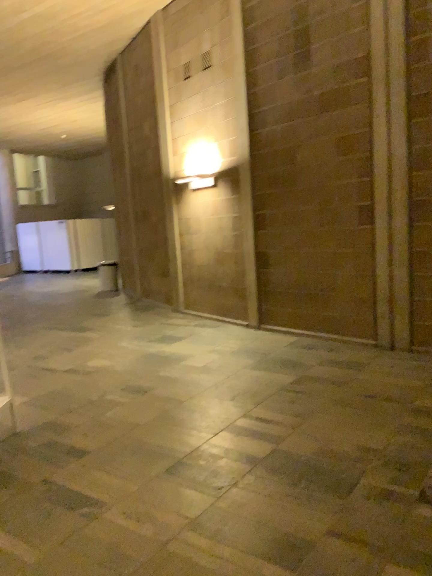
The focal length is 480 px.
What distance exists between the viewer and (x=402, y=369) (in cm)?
446

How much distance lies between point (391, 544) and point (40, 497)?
1860 mm

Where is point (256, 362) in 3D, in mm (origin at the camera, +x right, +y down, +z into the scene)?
(431, 837, 4957)

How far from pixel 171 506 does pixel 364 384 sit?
2234 millimetres

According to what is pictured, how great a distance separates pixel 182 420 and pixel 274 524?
142 centimetres

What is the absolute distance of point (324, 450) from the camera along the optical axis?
3.04 m

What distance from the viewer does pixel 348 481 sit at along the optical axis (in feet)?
8.72

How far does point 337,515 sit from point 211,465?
844 millimetres

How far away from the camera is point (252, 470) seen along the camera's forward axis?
2850 mm

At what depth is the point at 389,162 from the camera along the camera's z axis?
16.0ft

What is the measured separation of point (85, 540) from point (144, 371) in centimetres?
263

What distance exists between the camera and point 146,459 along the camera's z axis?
10.1 ft

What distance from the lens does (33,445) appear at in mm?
3373

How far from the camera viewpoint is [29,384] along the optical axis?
4.72m

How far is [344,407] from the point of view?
3.69m

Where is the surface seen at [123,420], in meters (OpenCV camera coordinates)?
(-0.71, 1.08, 3.70)

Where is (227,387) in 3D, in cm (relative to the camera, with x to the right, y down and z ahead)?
(11, 95, 432)
